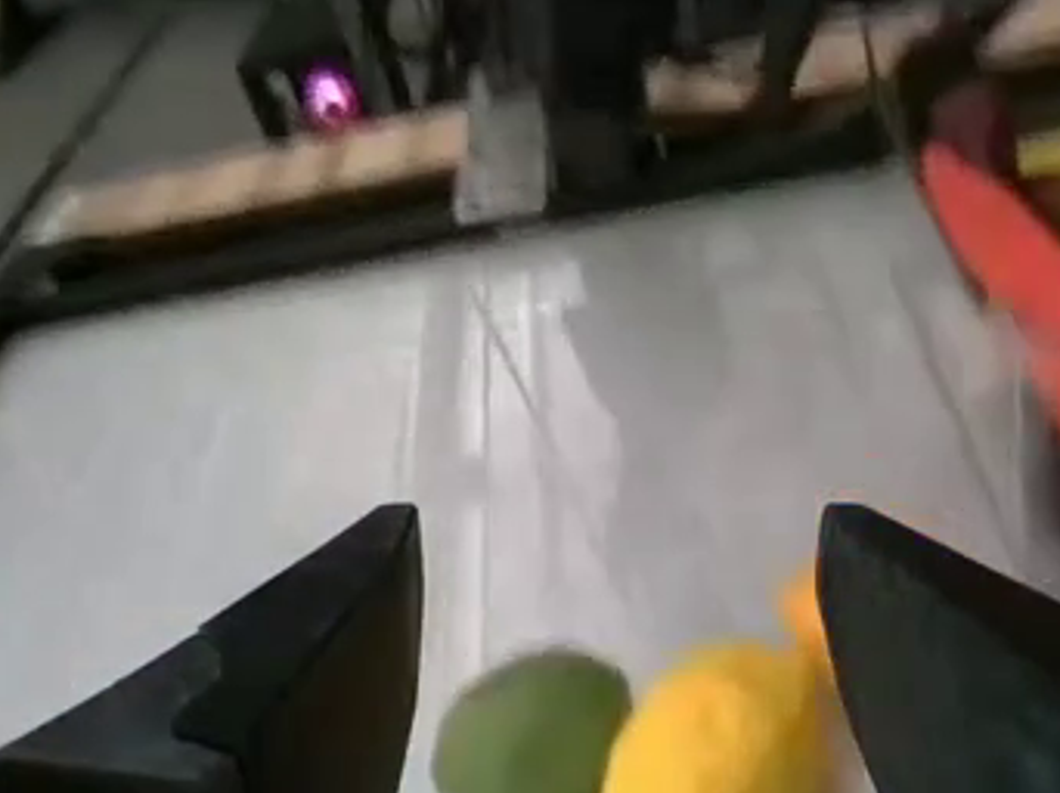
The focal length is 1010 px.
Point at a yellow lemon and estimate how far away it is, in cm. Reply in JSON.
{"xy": [714, 791], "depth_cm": 23.7}
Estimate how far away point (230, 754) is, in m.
0.059
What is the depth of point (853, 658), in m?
0.096
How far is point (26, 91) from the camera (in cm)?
367.9
